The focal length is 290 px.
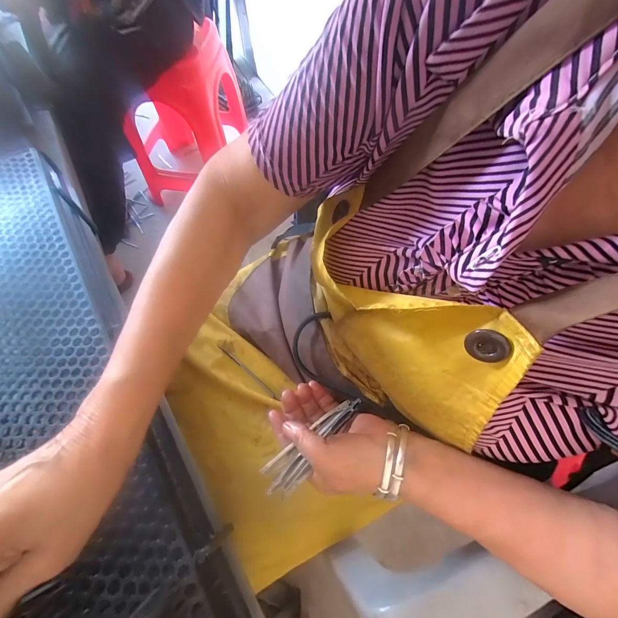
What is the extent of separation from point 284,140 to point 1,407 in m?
0.326

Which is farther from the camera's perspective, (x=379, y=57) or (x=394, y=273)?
(x=394, y=273)

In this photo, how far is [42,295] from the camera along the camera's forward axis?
11.67 inches

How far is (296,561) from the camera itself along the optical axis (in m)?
0.332

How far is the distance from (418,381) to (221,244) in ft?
0.631

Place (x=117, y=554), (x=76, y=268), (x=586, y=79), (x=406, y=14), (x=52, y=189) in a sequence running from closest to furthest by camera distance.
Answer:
(x=586, y=79), (x=406, y=14), (x=117, y=554), (x=76, y=268), (x=52, y=189)

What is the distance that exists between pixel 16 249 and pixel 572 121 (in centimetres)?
46.3

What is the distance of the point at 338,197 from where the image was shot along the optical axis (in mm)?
270

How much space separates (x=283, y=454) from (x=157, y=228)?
41.27 inches

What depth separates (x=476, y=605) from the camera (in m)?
0.214

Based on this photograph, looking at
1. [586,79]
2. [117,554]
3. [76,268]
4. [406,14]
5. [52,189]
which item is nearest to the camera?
[586,79]

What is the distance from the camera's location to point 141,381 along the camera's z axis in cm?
19.3

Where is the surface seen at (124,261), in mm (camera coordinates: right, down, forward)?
(-603, -157, 954)

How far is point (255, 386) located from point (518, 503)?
268 mm

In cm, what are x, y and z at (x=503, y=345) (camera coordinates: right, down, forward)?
(11.7, 2.2, 17.6)

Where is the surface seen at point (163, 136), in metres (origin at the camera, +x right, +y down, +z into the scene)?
(-0.545, -0.645, 1.092)

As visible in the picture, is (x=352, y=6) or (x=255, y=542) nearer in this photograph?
(x=352, y=6)

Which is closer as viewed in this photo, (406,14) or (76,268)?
(406,14)

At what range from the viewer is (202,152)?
101.0cm

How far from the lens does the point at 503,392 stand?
0.189 m

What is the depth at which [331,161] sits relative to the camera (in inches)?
8.25

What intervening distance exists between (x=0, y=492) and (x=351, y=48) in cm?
29.4

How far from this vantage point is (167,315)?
0.213 metres
